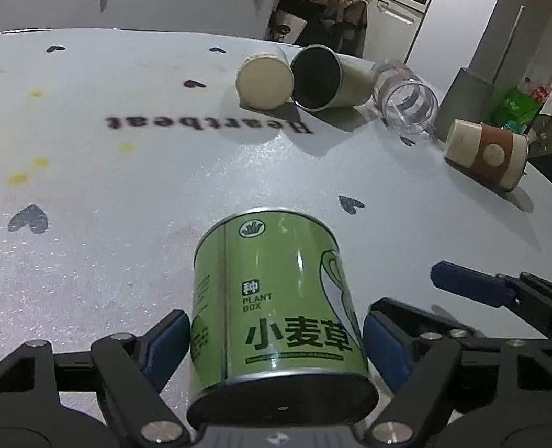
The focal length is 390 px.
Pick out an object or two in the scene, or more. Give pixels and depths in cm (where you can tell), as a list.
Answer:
- white table [94,211]: 24.3 cm
- clear glass [406,102]
- brown-sleeved paper cup [484,154]: 43.8 cm
- metal cup [327,84]: 44.6 cm
- cream cup [265,84]: 41.2 cm

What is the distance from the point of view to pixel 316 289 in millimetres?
127

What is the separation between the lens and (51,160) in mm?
270

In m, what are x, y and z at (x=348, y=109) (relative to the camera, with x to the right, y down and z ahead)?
(0.101, -0.159, 0.520)

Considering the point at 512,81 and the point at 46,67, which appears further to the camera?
the point at 512,81

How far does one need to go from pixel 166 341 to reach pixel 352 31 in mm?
1617

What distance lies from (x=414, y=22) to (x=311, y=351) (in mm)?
2314

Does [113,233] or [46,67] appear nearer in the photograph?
[113,233]

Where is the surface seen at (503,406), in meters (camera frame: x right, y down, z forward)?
(0.044, 0.035, 0.060)

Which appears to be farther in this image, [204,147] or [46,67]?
[46,67]

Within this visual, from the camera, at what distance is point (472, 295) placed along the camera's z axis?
0.225 meters

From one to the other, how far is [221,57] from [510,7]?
175.0cm

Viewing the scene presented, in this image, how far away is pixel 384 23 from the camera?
2.127 meters

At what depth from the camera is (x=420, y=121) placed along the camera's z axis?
1.663 ft

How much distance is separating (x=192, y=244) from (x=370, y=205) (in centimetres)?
17.0

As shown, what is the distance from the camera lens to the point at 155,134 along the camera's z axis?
0.337 meters

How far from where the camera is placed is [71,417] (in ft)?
0.191

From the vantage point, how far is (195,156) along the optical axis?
32.6cm
